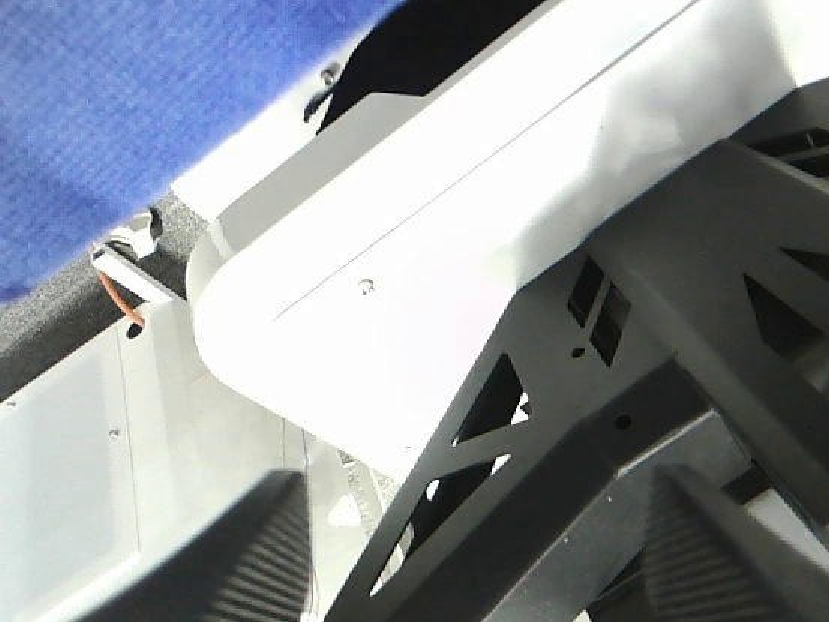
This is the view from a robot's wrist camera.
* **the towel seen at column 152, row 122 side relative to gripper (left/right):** Left.
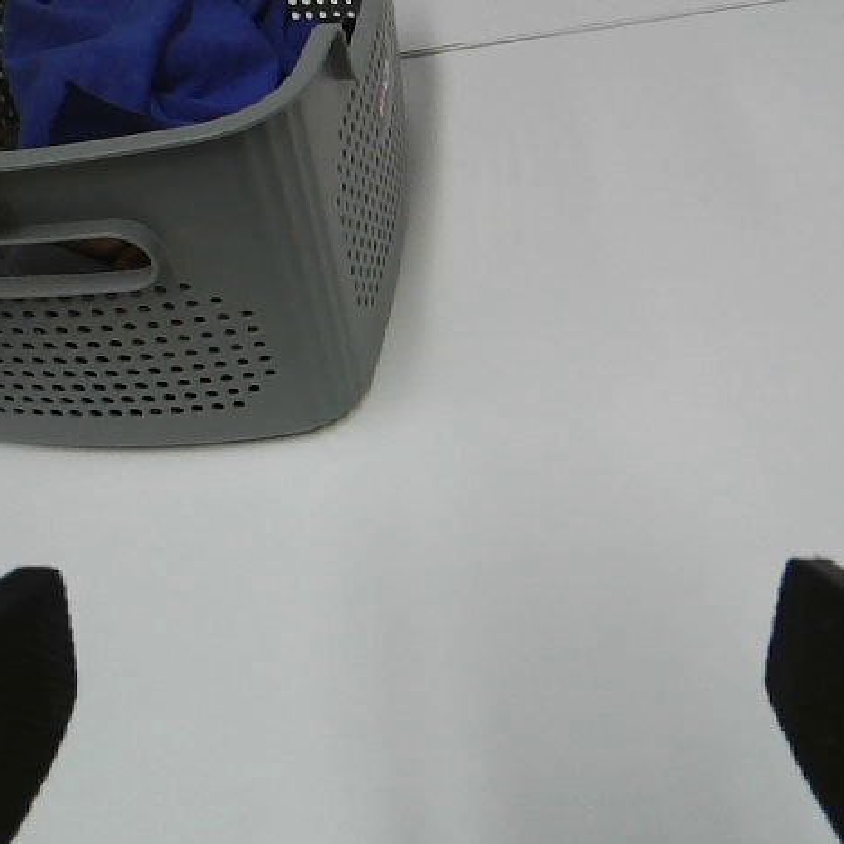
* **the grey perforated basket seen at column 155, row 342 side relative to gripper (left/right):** Left.
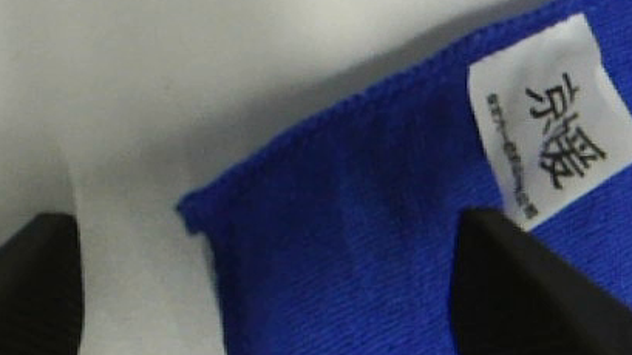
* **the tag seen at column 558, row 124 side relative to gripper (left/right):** Right.
